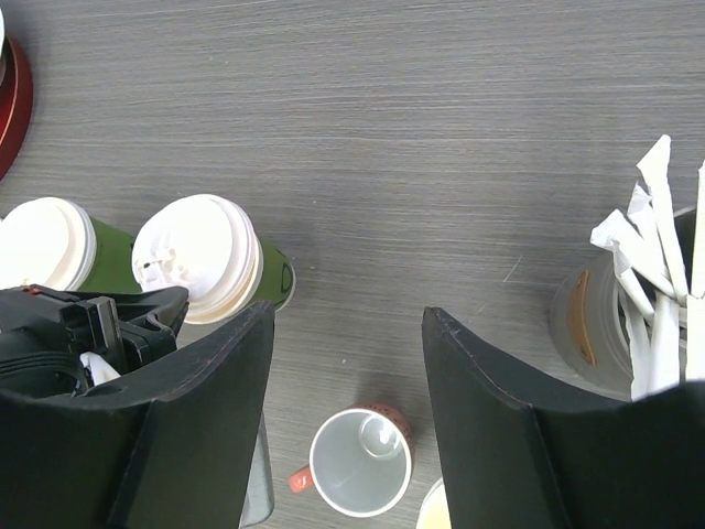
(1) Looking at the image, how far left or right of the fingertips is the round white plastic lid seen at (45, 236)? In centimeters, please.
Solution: left by 24.3 centimeters
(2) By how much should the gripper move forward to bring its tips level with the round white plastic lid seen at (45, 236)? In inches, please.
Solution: 6.0 inches
